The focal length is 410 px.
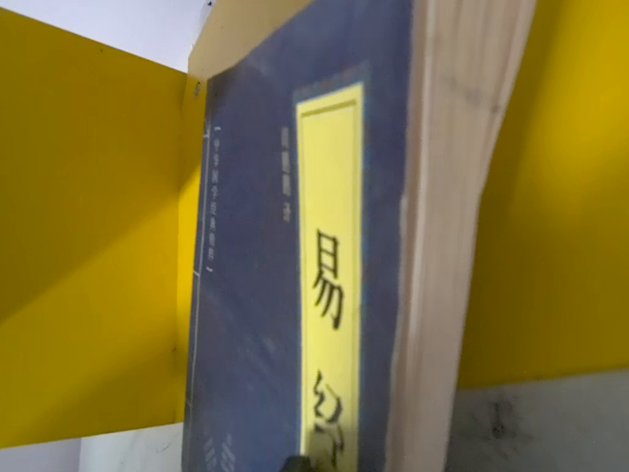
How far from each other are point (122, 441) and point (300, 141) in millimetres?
359

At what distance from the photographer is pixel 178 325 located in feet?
0.74

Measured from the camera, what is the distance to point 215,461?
14.7 centimetres

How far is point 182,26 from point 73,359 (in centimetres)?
27.7

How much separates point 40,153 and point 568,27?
231 millimetres

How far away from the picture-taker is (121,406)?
0.669 ft

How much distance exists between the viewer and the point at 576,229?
0.221ft

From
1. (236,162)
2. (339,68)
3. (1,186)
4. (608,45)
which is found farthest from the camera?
(1,186)

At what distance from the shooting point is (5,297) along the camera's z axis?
19.4 cm

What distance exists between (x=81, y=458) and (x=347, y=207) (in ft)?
1.96

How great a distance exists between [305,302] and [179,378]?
6.04 inches

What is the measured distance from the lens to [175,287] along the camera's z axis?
0.770 feet

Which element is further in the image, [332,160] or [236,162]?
[236,162]

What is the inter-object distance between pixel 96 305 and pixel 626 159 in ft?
0.72

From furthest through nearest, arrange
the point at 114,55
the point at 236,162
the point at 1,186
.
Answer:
the point at 114,55
the point at 1,186
the point at 236,162

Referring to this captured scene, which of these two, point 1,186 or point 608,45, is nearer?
point 608,45

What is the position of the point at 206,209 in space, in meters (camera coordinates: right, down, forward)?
(-0.041, -0.010, 0.169)

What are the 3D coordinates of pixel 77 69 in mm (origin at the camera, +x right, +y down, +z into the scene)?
(-125, -84, 238)

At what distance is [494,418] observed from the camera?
0.08 metres

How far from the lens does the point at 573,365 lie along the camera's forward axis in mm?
70

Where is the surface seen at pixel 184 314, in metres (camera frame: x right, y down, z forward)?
(-0.065, 0.038, 0.221)

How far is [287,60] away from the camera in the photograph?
4.22 inches
